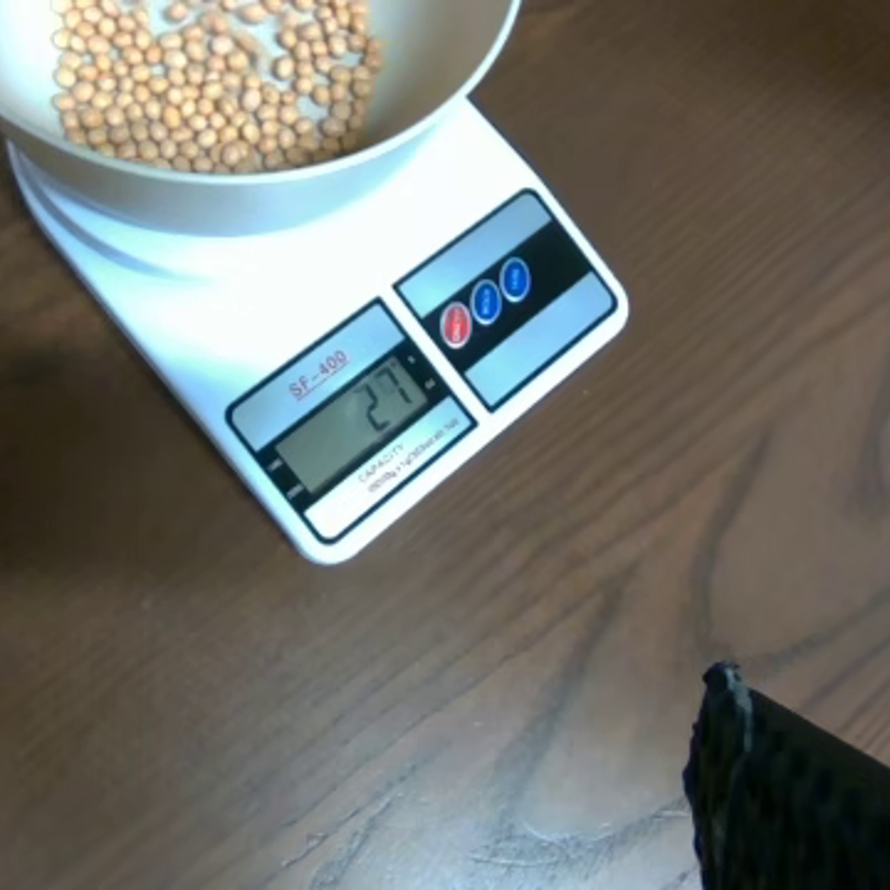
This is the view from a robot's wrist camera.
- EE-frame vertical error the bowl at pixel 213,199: Up 39 mm
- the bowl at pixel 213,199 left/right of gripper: Left
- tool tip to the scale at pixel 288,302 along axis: 195 mm
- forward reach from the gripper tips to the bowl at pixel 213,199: 138 mm
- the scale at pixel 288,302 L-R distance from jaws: Left 18 mm
